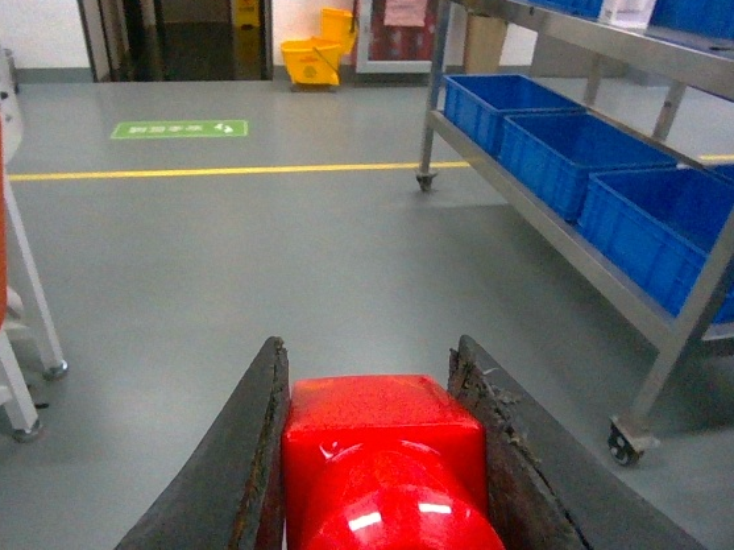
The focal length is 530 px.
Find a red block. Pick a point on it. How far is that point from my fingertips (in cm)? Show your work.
Where the fingertips would meet: at (366, 367), depth ≈ 10.1 cm
Red block: at (385, 458), depth ≈ 7.6 cm
Ahead = object depth - fingertip depth = 7.6 - 10.1 = -2.5 cm
Right of the fingertips ≈ 0.1 cm
Down from the fingertips ≈ 0.7 cm
Straight-line distance = √(ahead² + right² + down²) = √((-2.5)² + 0.1² + 0.7²) = 2.6 cm
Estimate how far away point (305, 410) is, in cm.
8.6
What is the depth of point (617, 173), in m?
1.373
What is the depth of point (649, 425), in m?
1.187
